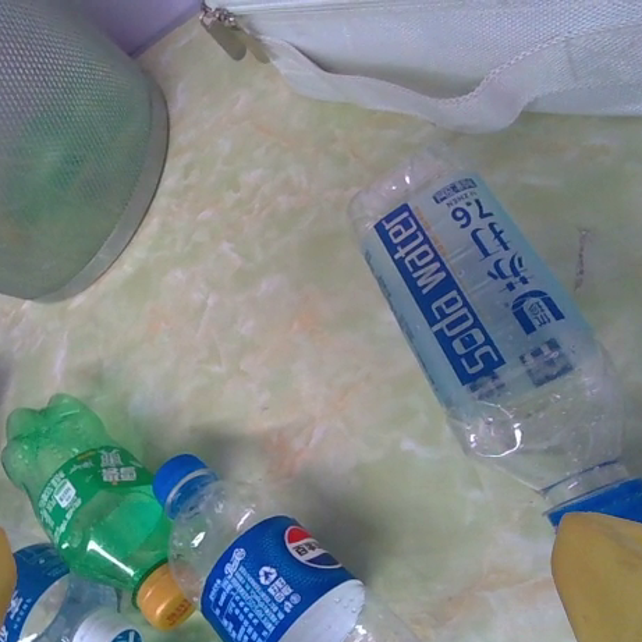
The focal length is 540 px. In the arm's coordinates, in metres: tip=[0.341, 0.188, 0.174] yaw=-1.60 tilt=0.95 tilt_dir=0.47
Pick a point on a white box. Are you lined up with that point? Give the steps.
White box: at (449, 56)
Where the gripper would land, going straight down: (507, 537)
Error right in the picture ≈ 0.023 m (measured parallel to the ground, though from here the point appears left of the landing spot)
Error up in the picture ≈ 0.188 m
Picture right, in the arm's axes = (cos(yaw), sin(yaw)) = (cos(-1.60), sin(-1.60)) = (-0.029, -1.000)
Picture up, in the arm's axes = (-sin(yaw), cos(yaw)) = (1.000, -0.029)
Move = error right × picture right + error up × picture up = 0.023 × (-0.029, -1.000) + 0.188 × (1.000, -0.029) = (0.187, -0.028) m
Target = tip + move = (0.341, 0.188) + (0.187, -0.028) = (0.528, 0.160) m
Length of the move = √(0.187² + (-0.028)²) = 0.189 m
Lined up (within 0.02 m)? 0.189 ≥ 0.02, so no
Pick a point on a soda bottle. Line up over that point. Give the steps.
Soda bottle: at (490, 319)
Where the gripper would land, going straight down: (507, 537)
Error right in the picture ≈ 0.020 m (measured parallel to the ground, though from here the point appears left of the landing spot)
Error up in the picture ≈ 0.071 m
Picture right, in the arm's axes = (cos(yaw), sin(yaw)) = (cos(-1.60), sin(-1.60)) = (-0.029, -1.000)
Picture up, in the arm's axes = (-sin(yaw), cos(yaw)) = (1.000, -0.029)
Move = error right × picture right + error up × picture up = 0.020 × (-0.029, -1.000) + 0.071 × (1.000, -0.029) = (0.070, -0.022) m
Target = tip + move = (0.341, 0.188) + (0.070, -0.022) = (0.411, 0.166) m
Length of the move = √(0.070² + (-0.022)²) = 0.073 m
Lined up already (within 0.02 m)? 0.073 ≥ 0.02, so no
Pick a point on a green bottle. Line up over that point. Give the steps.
Green bottle: at (87, 495)
Where the gripper would land, going straight down: (507, 537)
Error right in the picture ≈ -0.185 m
Error up in the picture ≈ 0.026 m
Picture right, in the arm's axes = (cos(yaw), sin(yaw)) = (cos(-1.60), sin(-1.60)) = (-0.029, -1.000)
Picture up, in the arm's axes = (-sin(yaw), cos(yaw)) = (1.000, -0.029)
Move = error right × picture right + error up × picture up = -0.185 × (-0.029, -1.000) + 0.026 × (1.000, -0.029) = (0.031, 0.184) m
Target = tip + move = (0.341, 0.188) + (0.031, 0.184) = (0.372, 0.372) m
Length of the move = √(0.031² + 0.184²) = 0.187 m
Lined up already (within 0.02 m)? 0.187 ≥ 0.02, so no
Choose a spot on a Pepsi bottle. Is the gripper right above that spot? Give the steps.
Pepsi bottle: at (268, 578)
Where the gripper would land, going straight down: (507, 537)
Error right in the picture ≈ -0.079 m
Error up in the picture ≈ -0.012 m
Picture right, in the arm's axes = (cos(yaw), sin(yaw)) = (cos(-1.60), sin(-1.60)) = (-0.029, -1.000)
Picture up, in the arm's axes = (-sin(yaw), cos(yaw)) = (1.000, -0.029)
Move = error right × picture right + error up × picture up = -0.079 × (-0.029, -1.000) + (-0.012) × (1.000, -0.029) = (-0.010, 0.079) m
Target = tip + move = (0.341, 0.188) + (-0.010, 0.079) = (0.331, 0.267) m
Length of the move = √((-0.010)² + 0.079²) = 0.080 m
Lined up (within 0.02 m)? 0.080 ≥ 0.02, so no
